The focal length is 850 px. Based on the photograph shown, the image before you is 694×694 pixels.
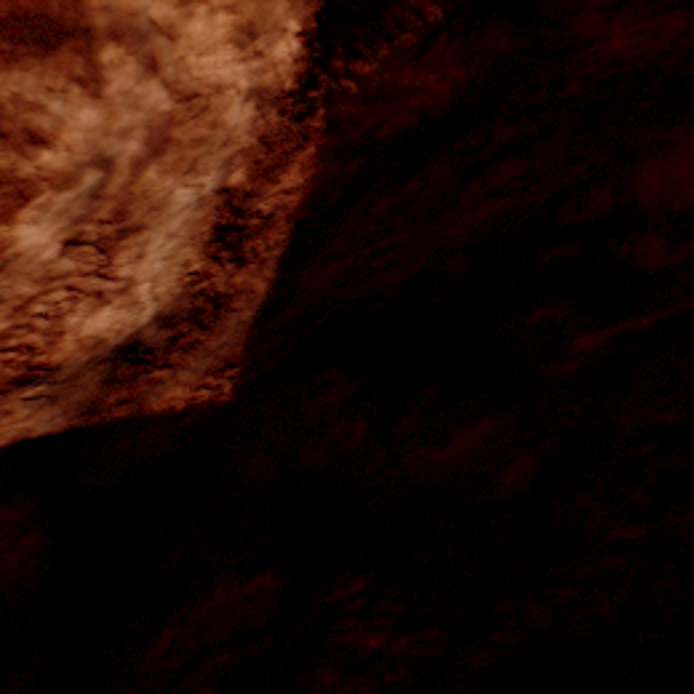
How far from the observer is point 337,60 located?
2318mm

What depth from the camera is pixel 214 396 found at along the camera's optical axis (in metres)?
3.30

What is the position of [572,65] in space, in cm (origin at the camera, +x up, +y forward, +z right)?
(92, 263, 73)

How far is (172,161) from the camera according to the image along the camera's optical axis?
2141mm

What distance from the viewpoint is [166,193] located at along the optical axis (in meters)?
2.25

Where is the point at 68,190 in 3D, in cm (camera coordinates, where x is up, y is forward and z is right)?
(38, 200, -65)

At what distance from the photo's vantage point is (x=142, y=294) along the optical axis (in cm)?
263

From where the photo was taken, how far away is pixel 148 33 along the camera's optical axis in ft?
5.81

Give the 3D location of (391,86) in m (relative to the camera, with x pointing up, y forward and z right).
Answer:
(0.78, 2.45, 0.13)

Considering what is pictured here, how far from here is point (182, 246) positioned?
2.54 meters

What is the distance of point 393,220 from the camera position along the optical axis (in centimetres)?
298

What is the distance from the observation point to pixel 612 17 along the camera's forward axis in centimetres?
250
